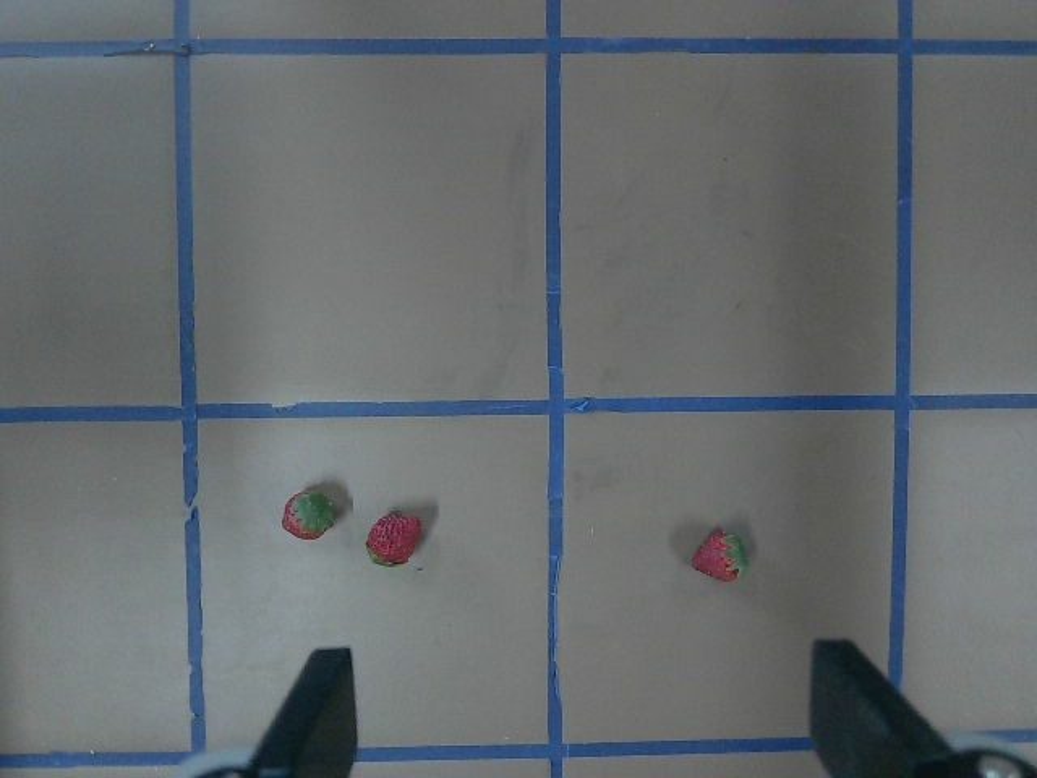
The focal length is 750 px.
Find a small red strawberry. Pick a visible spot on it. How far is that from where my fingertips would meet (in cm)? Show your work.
Where the fingertips would meet: at (577, 662), depth ~ 16.0 cm
Small red strawberry: at (394, 535), depth ~ 48.2 cm
Forward = object depth - fingertip depth = 48.2 - 16.0 = 32.2 cm
Right of the fingertips ~ -9.3 cm
Down from the fingertips ~ 3.4 cm
Distance = sqrt(forward**2 + right**2 + down**2) = sqrt(32.2**2 + (-9.3)**2 + 3.4**2) = 33.7 cm
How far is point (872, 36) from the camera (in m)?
0.50
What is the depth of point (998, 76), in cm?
50.1
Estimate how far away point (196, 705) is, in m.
0.51
